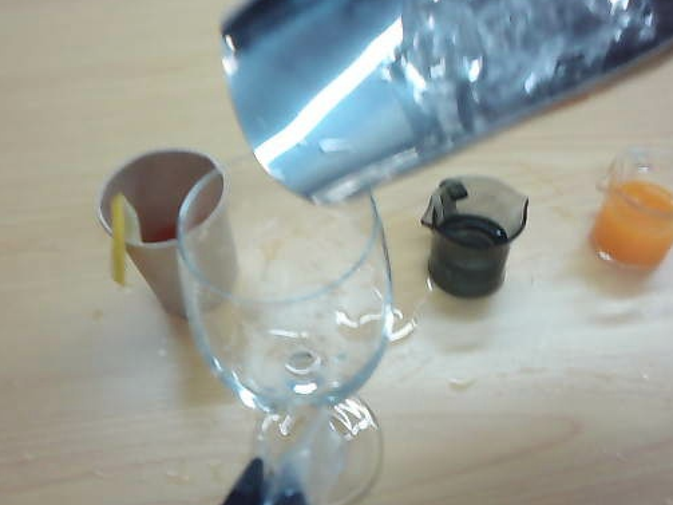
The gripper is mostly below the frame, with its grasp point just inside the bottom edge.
**Estimate the distance between the camera and the beige paper cup.**
about 379 millimetres

**Do I correct left or right to get aligned with the beige paper cup?**
left

